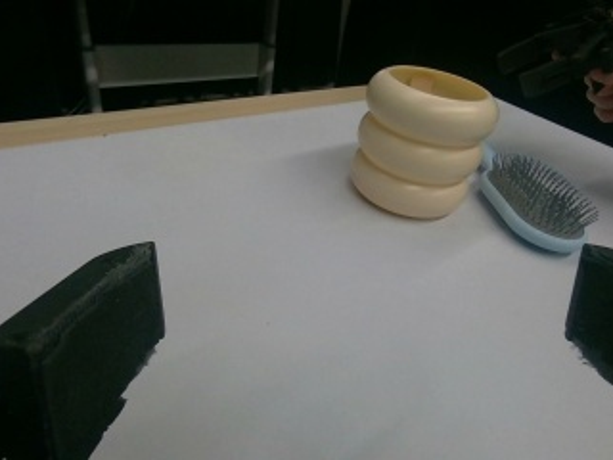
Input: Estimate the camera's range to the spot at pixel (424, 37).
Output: About 152.6 centimetres
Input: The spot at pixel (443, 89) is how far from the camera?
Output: About 34.4 centimetres
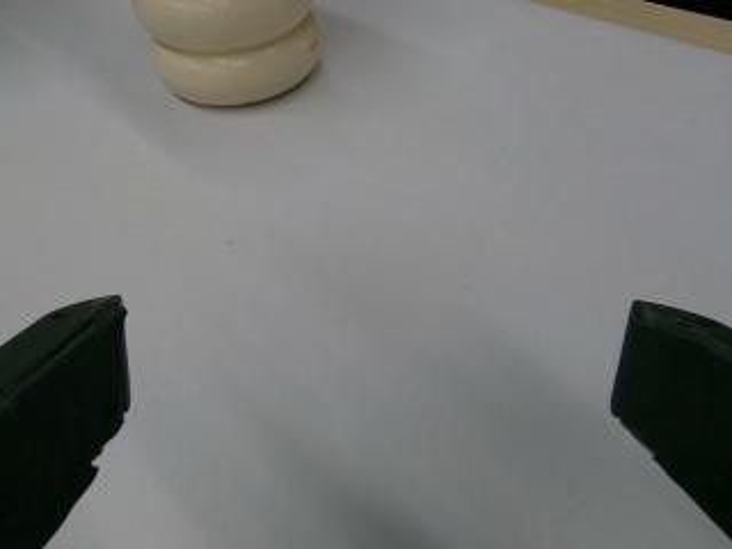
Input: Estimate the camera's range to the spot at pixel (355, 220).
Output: About 22.7 centimetres
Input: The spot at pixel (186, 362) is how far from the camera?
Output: About 18.1 centimetres
